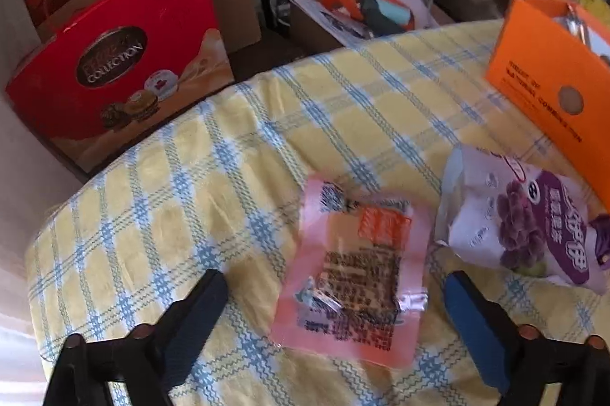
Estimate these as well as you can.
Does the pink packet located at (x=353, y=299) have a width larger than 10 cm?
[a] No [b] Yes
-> a
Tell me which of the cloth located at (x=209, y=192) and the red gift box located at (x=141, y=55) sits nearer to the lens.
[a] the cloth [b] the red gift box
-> a
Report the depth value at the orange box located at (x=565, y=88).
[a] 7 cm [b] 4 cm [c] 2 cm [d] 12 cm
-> d
